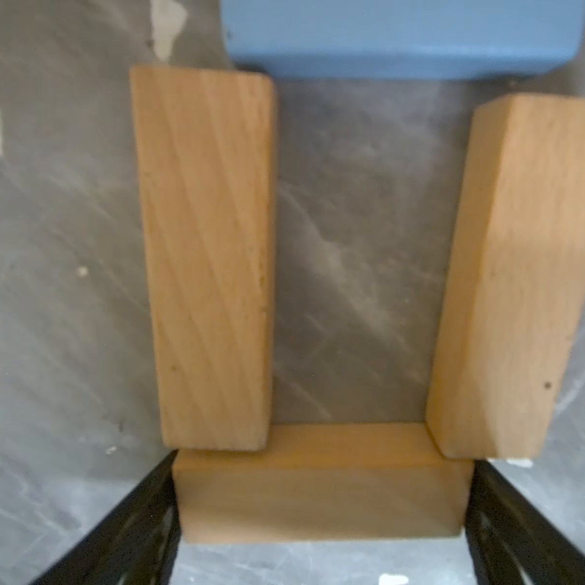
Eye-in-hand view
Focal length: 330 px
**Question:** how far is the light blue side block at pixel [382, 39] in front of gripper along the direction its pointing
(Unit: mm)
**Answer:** Close to 6 mm.

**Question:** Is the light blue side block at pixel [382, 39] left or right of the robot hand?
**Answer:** Right, no doubt.

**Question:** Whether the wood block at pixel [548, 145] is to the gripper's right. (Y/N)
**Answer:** Y

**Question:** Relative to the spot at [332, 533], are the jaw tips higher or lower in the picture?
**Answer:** The jaw tips are higher in the picture.

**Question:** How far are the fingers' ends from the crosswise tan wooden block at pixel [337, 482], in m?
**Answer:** The gap is 0.017 m.

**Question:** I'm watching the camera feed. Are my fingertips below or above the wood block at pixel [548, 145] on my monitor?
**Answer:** In the image, the fingertips are below the wood block at pixel [548, 145].

